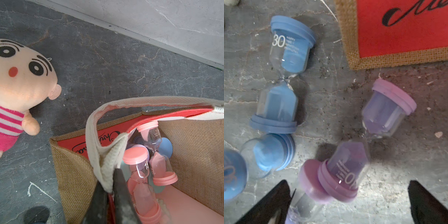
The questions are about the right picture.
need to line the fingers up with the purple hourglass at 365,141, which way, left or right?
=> Right.
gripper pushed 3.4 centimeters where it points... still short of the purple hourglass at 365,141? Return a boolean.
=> True
